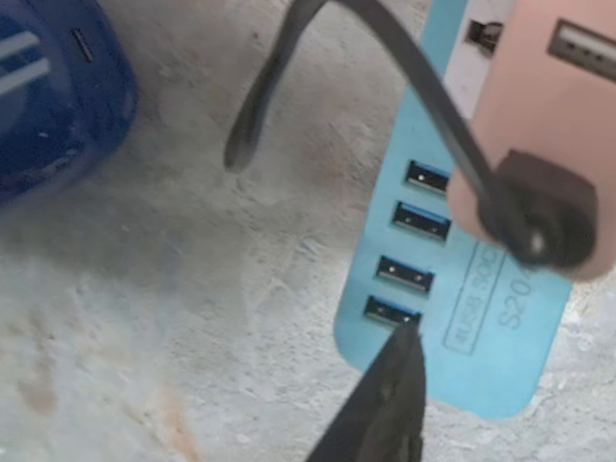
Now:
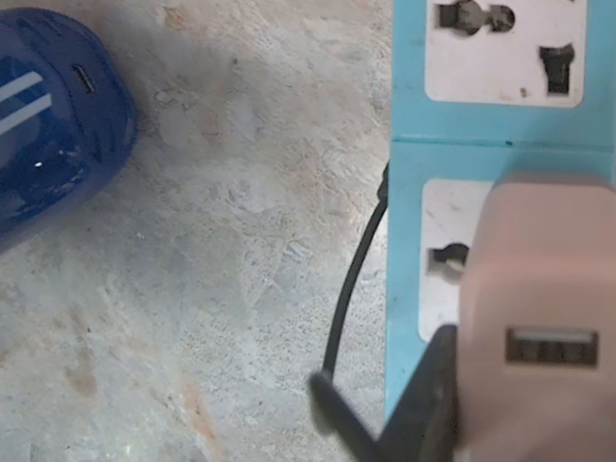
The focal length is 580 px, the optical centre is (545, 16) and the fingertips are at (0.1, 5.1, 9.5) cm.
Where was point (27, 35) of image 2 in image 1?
out of view
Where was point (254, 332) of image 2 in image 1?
[254, 339]
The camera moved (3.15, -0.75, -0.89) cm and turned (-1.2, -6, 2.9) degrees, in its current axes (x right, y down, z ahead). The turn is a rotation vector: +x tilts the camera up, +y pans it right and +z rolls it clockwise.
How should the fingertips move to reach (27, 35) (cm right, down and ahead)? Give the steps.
In image 1: out of view, so can't triangulate
Depth ≈ 15.7 cm
Right of the camera = (x − centre x) × depth / focal length = (27 − 545) × 15.7 / 580 = -14.0 cm
Down from the camera = (y − centre y) × depth / focal length = (35 − 16) × 15.7 / 580 = 0.5 cm
Offset = (right, down, depth) − fingertips = (-14.0, 0.5, 15.7) − (0.1, 5.1, 9.5) = (-14.1, -4.6, 6.2) cm
If I closed now, would that point be between the fingertips? no
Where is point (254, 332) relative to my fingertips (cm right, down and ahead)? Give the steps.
In image 1: (254, 339)
Lens distortion: small
Without the rotation = (254, 339) rotated by (1.2, 6, -2.9) degrees = (344, 322)
Shift in x = 344 − 254 = 90 px
Pixels from centre = 344 − 545 = -201 px
Depth = (focal length × move right − pixels from centre × move ahead) / shift = (580 × 3.15 − (-201) × (-0.89)) / 90 = (1827 − 178.89) / 90 = 1648.11 / 90 = 18.3 cm
Right of the camera ≈ -9.2 cm
Down from the camera ≈ 9.3 cm
Offset = (right, down, depth) − fingertips = (-9.2, 9.3, 18.3) − (0.1, 5.1, 9.5) = (-9.3, 4.2, 8.8) cm
If I closed now, would that point be between the fingertips? no
